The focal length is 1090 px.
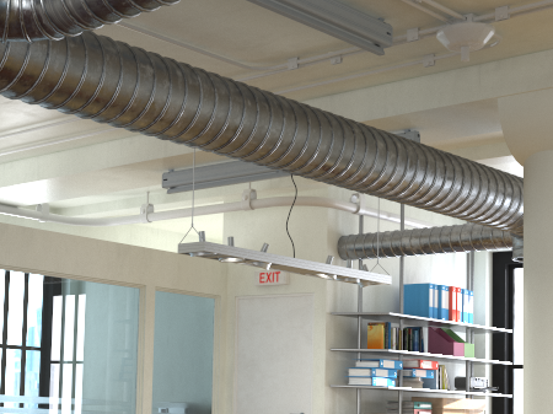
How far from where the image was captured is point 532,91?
30.9ft

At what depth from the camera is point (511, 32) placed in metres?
8.94

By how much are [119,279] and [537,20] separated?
628cm

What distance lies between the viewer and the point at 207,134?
7.41 metres

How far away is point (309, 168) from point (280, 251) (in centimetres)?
621

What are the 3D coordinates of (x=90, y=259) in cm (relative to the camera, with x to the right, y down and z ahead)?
(-217, 61, 1293)

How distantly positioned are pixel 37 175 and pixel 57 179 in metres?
0.26

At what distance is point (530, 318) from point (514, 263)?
7.70 meters

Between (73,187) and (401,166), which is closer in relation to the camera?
(401,166)

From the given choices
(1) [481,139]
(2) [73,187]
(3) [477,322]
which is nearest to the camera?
(1) [481,139]

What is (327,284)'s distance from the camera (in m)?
14.1

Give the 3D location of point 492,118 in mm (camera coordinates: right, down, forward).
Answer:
(1772, -736, 10236)

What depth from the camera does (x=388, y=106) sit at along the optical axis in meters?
10.1

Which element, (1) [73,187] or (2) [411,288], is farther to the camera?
(2) [411,288]

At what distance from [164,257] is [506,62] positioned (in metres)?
5.73

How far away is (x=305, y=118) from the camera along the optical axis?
815 cm

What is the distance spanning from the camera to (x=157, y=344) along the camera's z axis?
1387 centimetres

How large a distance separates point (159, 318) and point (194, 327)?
70 cm

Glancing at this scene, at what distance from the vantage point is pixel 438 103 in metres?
9.85

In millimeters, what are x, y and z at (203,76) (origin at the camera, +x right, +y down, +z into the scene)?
(-479, -850, 7322)

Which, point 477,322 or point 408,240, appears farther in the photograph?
point 477,322

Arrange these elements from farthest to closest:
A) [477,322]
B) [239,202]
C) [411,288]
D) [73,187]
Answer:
1. [477,322]
2. [411,288]
3. [239,202]
4. [73,187]

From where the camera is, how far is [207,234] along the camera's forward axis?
741 inches
